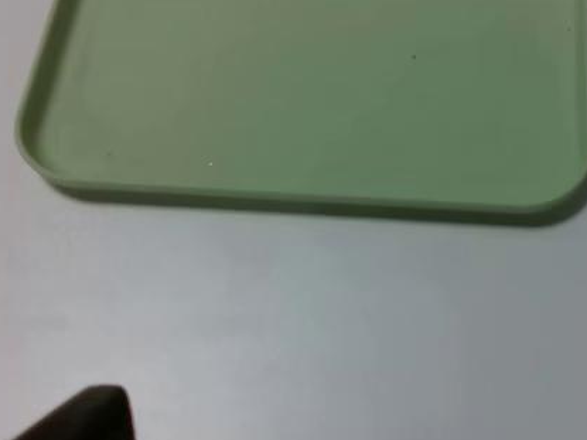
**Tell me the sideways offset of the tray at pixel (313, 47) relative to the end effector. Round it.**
left by 5 cm

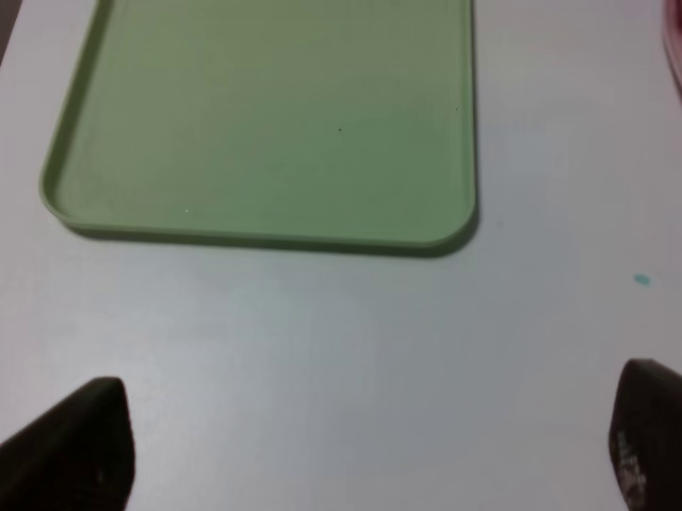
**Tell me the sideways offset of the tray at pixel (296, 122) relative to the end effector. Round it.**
left by 3 cm

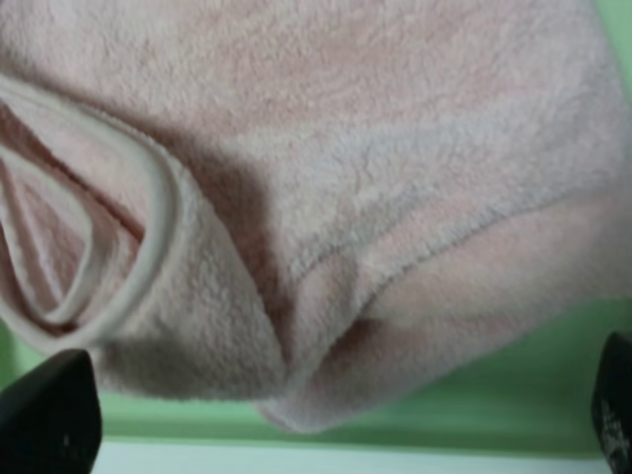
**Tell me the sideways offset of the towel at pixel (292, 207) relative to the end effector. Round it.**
left by 1 cm

